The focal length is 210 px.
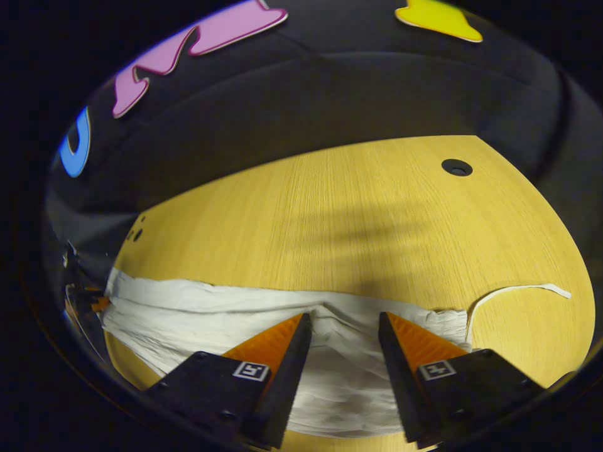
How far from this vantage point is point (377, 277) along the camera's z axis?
18.7cm

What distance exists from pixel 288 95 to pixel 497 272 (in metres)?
0.41

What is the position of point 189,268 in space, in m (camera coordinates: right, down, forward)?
(-0.204, 0.081, 0.313)

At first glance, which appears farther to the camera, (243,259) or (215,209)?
(215,209)

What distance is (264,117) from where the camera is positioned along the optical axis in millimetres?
322

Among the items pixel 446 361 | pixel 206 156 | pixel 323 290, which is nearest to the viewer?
pixel 446 361

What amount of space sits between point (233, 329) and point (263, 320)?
4.3cm

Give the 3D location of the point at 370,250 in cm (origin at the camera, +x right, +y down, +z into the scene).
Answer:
(7.6, 3.1, 21.2)

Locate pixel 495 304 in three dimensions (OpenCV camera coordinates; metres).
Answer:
(0.179, 0.086, 0.109)

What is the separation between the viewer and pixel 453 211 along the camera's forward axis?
0.20m

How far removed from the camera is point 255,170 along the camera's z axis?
1.503ft

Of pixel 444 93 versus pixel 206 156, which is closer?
pixel 444 93

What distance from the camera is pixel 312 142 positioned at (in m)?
0.39

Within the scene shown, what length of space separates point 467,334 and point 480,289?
56 mm

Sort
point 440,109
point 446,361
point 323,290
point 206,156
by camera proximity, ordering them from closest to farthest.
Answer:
point 446,361 → point 323,290 → point 440,109 → point 206,156

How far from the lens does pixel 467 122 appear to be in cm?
27.4

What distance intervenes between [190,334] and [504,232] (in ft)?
1.39

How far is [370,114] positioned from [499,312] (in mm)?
402

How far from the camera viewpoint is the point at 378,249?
0.21m

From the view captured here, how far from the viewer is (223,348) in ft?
0.57

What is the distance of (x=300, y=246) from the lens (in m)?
0.25

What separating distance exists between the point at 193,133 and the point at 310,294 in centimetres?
40.1
